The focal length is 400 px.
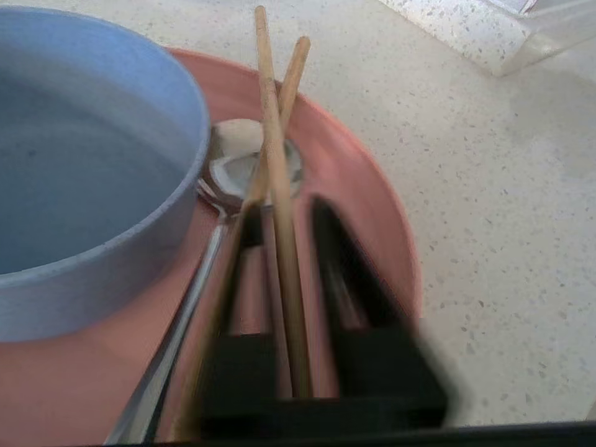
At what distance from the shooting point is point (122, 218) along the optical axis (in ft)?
0.54

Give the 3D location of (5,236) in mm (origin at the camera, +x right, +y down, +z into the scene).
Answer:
(-115, 5, 146)

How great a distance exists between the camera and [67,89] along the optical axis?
0.16 metres

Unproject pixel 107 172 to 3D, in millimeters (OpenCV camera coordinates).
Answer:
(-85, -22, 171)

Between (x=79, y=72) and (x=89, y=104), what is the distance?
0.047ft

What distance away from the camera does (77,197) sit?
16.4cm

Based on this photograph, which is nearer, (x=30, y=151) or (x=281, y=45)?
(x=30, y=151)

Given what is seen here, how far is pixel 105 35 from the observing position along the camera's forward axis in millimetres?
146

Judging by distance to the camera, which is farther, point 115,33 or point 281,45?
point 281,45

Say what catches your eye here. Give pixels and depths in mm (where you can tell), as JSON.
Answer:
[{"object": "silver metal spoon", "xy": [235, 161]}, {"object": "salmon-pink round plate", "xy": [359, 186]}, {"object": "blue-grey bowl", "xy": [18, 167], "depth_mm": 158}]

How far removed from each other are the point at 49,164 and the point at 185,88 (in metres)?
0.07

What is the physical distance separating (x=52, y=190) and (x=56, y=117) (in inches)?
1.27

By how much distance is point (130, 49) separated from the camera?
0.15 metres

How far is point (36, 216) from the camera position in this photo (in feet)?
0.51

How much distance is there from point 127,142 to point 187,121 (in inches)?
1.62

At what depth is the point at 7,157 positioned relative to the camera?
0.16m

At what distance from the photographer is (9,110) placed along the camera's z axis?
154 mm
